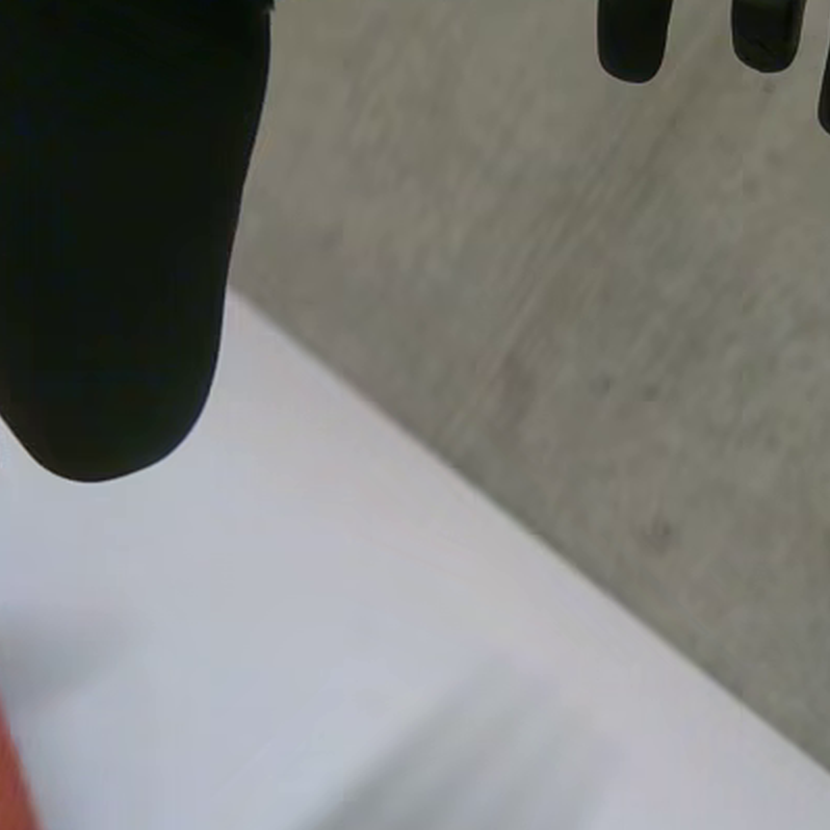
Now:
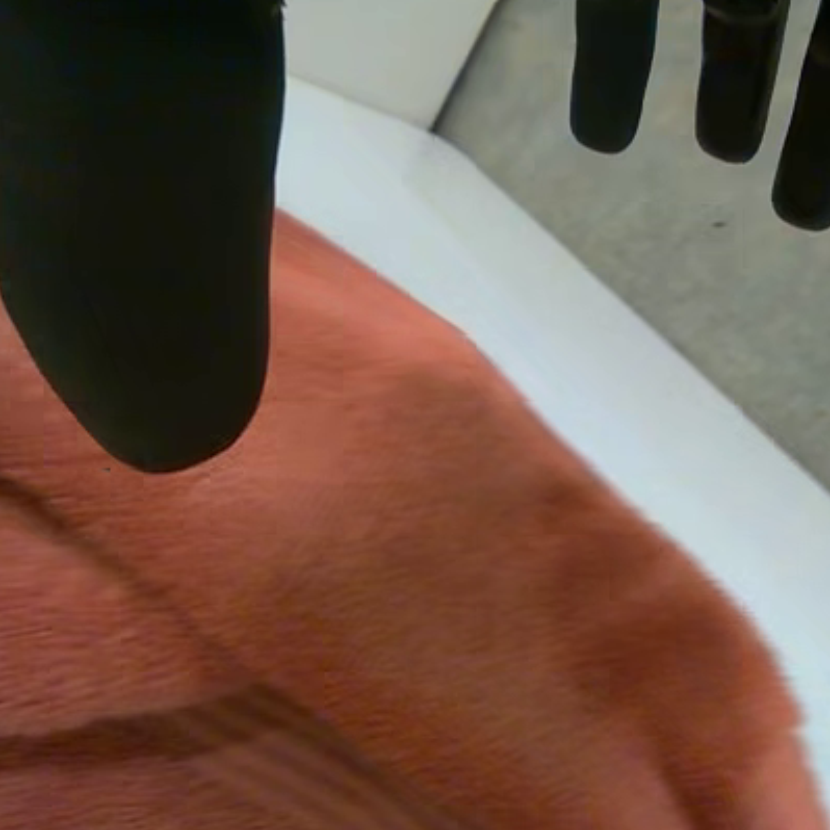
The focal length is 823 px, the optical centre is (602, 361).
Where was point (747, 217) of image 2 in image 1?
[347, 234]
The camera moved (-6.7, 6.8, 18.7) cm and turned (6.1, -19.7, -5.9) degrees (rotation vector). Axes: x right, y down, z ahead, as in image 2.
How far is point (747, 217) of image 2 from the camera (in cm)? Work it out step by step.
In image 1: (347, 234)
Lens distortion: small
Corrected for the turn = (347, 234) rotated by (-6.1, 19.7, 5.9) degrees = (648, 317)
Parallax in y = 317 - 217 = 100 px
Pixels from centre = 317 - 361 = -44 px
Depth = (focal length × move down - pixels from centre × move ahead) / parallax = (823 × 6.8 - (-44) × 18.7) / 100 = (5596.4 - (-822.8)) / 100 = 6419.2 / 100 = 64.2 cm
